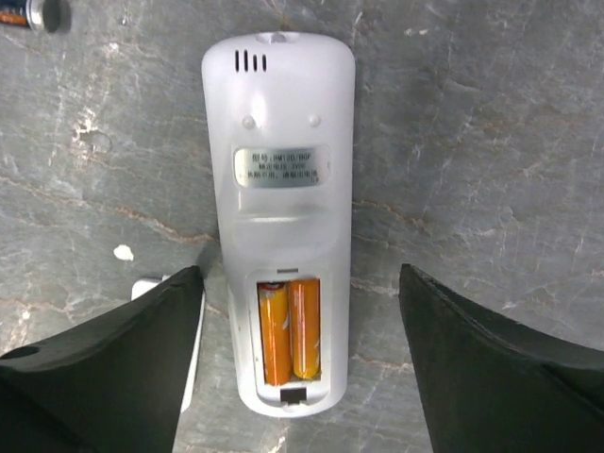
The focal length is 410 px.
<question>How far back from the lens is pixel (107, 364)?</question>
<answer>78 millimeters</answer>
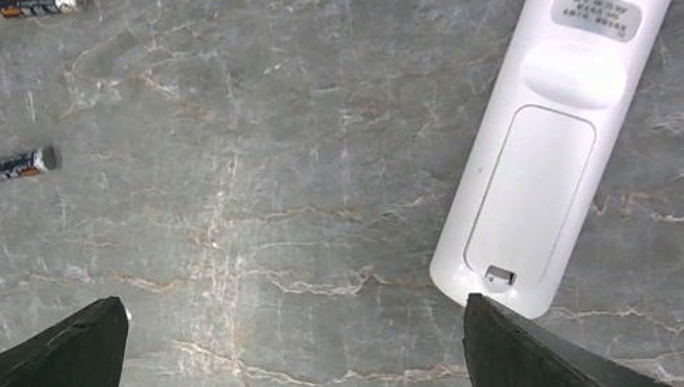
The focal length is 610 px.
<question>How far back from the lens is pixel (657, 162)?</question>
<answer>229 millimeters</answer>
